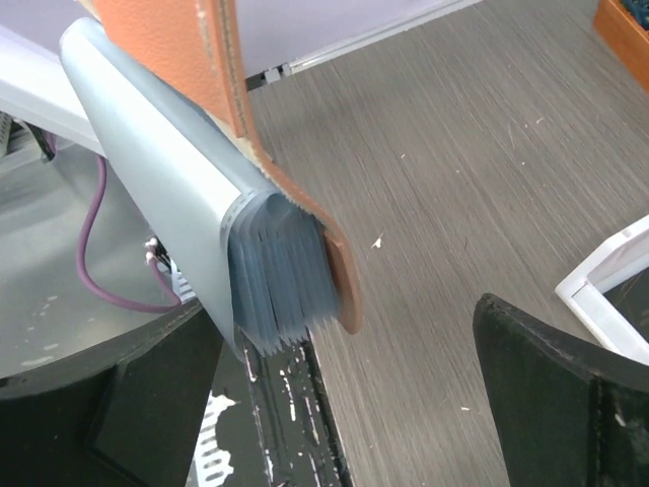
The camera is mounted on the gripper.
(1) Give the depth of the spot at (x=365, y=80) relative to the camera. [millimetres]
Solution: About 608 mm
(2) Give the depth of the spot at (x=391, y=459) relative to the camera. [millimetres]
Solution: About 374 mm
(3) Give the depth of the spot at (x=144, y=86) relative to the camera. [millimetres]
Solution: About 104 mm
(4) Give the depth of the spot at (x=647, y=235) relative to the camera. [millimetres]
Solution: About 348 mm
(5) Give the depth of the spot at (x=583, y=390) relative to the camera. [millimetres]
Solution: About 74 mm
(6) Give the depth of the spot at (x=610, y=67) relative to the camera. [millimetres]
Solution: About 511 mm
